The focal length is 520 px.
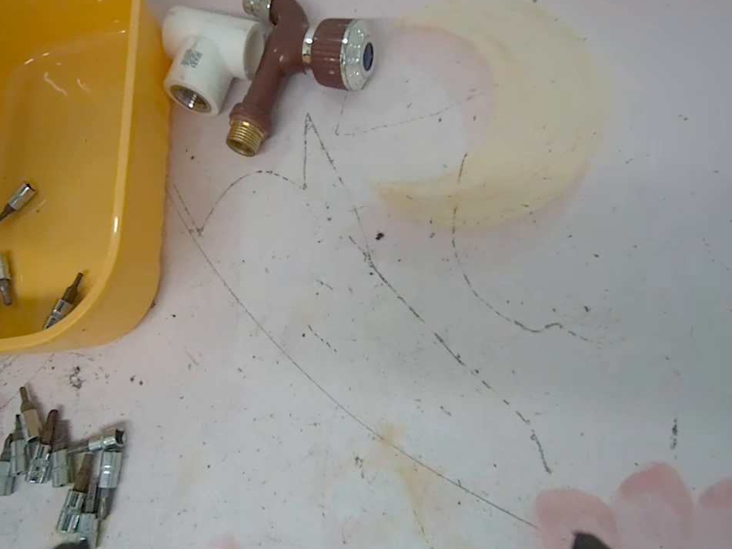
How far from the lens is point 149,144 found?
0.296m

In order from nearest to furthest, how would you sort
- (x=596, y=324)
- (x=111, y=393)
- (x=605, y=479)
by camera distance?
1. (x=605, y=479)
2. (x=596, y=324)
3. (x=111, y=393)

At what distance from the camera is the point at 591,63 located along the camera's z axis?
314 mm

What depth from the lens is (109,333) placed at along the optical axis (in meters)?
0.274

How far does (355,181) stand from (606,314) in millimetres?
151

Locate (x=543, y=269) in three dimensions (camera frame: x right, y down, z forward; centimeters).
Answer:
(9.2, -0.2, 28.4)

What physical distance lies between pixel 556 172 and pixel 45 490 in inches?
13.28

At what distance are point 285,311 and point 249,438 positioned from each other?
6.8cm

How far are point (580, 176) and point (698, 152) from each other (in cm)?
5.9

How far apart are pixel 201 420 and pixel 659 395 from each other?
234 mm

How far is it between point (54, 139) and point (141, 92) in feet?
0.388

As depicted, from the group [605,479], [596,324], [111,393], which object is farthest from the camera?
[111,393]

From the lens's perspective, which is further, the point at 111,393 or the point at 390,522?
the point at 111,393

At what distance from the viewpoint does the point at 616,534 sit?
0.245m

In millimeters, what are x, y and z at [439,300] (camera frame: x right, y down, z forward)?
(39, 13, 287)

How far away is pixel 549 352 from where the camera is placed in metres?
0.272

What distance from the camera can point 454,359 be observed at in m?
0.277

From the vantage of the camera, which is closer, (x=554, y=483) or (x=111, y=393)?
(x=554, y=483)

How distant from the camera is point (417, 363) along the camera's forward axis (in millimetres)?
279

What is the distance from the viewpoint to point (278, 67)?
0.322 meters

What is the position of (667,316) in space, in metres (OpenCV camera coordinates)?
(0.146, 0.019, 0.269)

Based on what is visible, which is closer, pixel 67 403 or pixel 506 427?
pixel 506 427

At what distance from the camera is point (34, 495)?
28.6 cm
